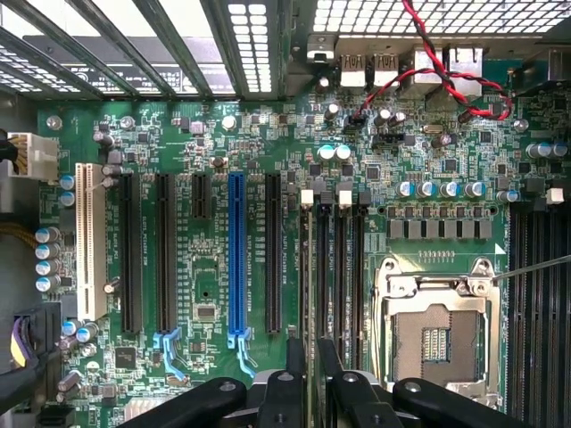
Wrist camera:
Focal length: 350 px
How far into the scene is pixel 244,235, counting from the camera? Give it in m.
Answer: approximately 0.202 m
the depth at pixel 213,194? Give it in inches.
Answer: approximately 8.1 in
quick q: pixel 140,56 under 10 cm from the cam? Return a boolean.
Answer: false
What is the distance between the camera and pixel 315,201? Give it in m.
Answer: approximately 0.203 m
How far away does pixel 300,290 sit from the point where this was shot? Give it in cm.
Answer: approximately 20.6 cm
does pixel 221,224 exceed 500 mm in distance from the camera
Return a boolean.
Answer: false
